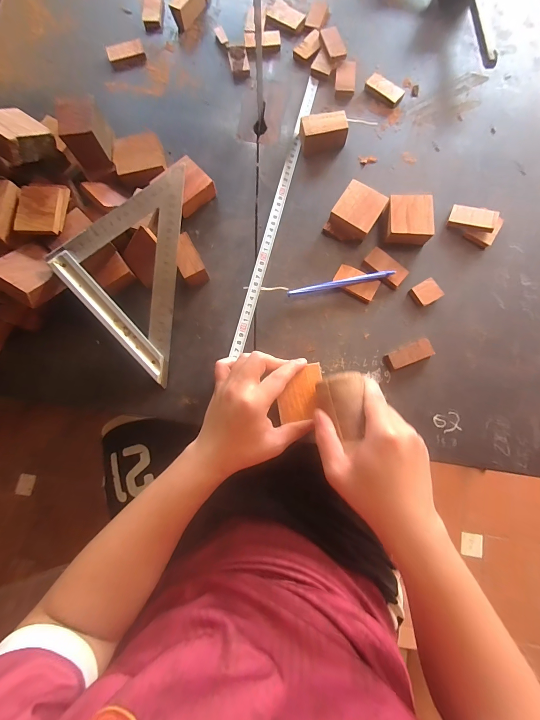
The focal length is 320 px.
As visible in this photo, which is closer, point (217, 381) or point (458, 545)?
point (217, 381)

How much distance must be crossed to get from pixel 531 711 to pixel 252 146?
0.665 metres

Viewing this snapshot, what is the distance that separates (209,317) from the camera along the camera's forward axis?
1.317 ft

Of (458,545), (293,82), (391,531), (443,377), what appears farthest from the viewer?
(458,545)

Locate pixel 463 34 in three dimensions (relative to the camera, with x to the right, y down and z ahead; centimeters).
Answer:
(30.6, -51.4, 46.4)

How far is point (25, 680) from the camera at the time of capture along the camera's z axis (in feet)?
0.899

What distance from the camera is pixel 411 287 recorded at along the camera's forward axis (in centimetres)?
40.1

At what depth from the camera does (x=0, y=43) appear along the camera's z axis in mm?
456

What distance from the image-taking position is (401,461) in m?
0.276

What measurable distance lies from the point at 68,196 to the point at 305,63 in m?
0.401

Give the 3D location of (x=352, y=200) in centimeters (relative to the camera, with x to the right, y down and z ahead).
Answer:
(10.6, -20.5, 39.0)

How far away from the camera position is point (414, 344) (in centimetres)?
38.5

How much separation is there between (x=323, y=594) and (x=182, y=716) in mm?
182

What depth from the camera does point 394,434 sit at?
281mm

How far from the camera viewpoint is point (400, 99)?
44.2 cm

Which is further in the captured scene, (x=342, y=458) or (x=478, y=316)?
(x=478, y=316)

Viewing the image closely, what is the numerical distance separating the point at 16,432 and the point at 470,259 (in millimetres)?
1491

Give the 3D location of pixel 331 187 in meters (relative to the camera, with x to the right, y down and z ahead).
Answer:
(0.087, -0.243, 0.428)

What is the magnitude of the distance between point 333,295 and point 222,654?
39.0cm

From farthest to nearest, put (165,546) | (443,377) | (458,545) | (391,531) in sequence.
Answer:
(458,545) → (443,377) → (165,546) → (391,531)

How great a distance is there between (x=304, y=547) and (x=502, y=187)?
558 mm

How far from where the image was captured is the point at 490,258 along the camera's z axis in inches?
16.13

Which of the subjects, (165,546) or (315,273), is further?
(315,273)
